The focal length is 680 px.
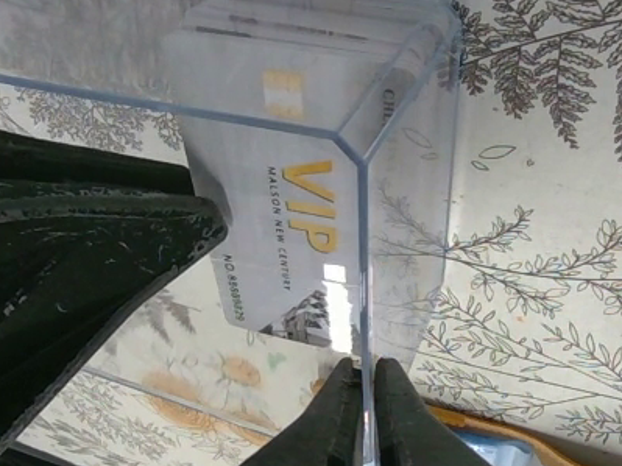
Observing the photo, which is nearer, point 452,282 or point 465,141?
point 465,141

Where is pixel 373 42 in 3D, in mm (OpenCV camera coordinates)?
(13, -37, 136)

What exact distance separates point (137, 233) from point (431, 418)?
2.99 inches

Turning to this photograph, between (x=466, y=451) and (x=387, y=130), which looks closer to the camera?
(x=466, y=451)

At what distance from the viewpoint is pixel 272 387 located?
0.908 ft

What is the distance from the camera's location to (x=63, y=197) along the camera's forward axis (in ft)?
0.444

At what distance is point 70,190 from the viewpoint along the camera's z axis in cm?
14.0

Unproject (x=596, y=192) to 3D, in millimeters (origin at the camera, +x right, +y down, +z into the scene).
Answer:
(70, -10, 160)

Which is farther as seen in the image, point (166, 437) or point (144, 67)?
point (166, 437)

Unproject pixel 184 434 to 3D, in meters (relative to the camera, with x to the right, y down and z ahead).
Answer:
(-0.063, 0.101, 0.338)

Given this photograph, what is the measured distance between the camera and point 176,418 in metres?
0.331

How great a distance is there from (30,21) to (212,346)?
0.440ft

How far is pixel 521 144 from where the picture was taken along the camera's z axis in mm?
161

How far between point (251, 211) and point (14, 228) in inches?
2.05

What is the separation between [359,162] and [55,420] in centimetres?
33.1

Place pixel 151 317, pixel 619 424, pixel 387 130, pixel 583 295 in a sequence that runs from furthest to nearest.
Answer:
pixel 151 317 → pixel 619 424 → pixel 583 295 → pixel 387 130

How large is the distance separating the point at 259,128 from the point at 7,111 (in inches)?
5.19

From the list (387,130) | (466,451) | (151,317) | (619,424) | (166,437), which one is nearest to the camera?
(466,451)

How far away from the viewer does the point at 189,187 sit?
0.167m

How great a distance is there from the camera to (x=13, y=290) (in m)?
0.136

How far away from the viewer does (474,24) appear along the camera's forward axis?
0.490 ft

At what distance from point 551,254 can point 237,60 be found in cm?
9.6

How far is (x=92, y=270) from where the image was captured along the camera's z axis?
0.476 feet
